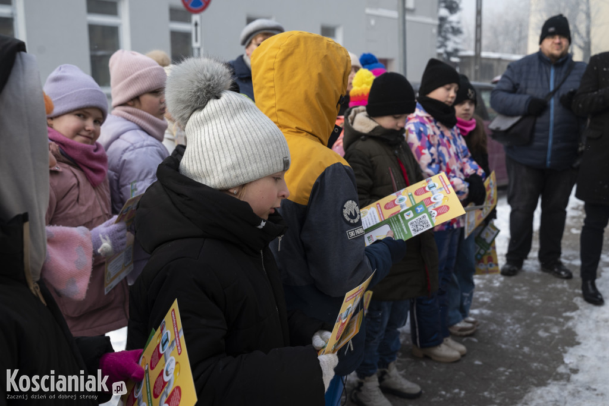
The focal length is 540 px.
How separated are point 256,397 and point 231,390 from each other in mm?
64

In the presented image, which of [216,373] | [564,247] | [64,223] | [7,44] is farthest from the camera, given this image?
[564,247]

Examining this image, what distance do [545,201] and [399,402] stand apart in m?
3.07

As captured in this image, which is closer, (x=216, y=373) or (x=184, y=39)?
(x=216, y=373)

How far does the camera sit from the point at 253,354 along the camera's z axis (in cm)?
137

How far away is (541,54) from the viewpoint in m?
5.16

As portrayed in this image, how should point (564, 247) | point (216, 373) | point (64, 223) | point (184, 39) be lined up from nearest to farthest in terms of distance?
point (216, 373)
point (64, 223)
point (564, 247)
point (184, 39)

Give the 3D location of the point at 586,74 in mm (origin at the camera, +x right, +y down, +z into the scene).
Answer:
(2386, -1088, 4609)

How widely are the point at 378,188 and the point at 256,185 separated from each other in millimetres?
1481

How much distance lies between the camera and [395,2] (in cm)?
1697

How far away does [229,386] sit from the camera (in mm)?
1311

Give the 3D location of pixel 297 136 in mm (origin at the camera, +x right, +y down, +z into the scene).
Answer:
(-28, -251, 2053)

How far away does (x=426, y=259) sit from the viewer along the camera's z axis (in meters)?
3.06

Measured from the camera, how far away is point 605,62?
452 centimetres

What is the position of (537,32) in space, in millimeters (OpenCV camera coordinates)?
(5879, -4299, 13703)

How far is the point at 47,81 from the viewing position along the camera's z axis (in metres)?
2.64

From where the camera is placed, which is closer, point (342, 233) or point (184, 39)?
point (342, 233)

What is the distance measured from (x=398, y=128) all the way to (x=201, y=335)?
2.03 m

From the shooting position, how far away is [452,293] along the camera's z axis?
3.91m

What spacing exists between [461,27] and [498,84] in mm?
35302

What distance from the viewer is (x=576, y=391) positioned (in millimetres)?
3178

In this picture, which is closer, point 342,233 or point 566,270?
point 342,233

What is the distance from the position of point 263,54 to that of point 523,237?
409 centimetres
